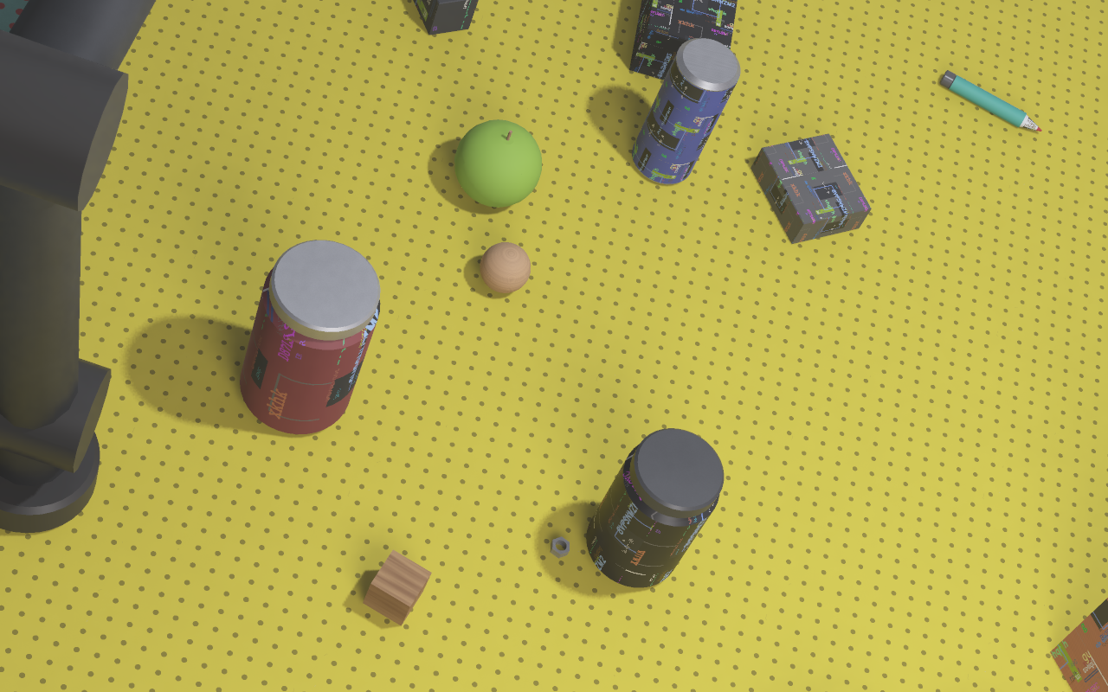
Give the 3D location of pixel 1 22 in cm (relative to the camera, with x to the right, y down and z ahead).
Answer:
(-63.0, -36.9, 250.8)

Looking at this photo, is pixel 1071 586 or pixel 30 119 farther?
pixel 1071 586

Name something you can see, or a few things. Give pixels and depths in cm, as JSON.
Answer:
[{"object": "nut", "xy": [561, 542], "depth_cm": 161.7}, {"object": "jar", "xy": [310, 336], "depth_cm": 150.3}]

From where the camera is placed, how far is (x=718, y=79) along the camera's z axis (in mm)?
1722

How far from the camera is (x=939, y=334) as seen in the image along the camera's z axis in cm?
181.6

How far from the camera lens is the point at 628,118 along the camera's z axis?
185.5cm

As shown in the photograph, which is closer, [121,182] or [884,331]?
[121,182]

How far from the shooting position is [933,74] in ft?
6.473

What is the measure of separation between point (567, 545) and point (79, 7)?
64.7 cm

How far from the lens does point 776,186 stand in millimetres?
1829

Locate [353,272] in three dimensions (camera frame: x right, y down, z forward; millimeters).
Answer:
(-139, -51, 1525)

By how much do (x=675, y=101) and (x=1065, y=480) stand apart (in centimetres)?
43.7

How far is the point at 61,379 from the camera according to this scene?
1.363m

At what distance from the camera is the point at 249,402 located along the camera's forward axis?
160.1 centimetres

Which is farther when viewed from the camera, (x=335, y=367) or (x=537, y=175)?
(x=537, y=175)

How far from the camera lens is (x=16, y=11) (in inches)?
99.29

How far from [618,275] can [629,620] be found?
11.98 inches

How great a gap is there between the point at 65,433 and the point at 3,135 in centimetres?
41.2
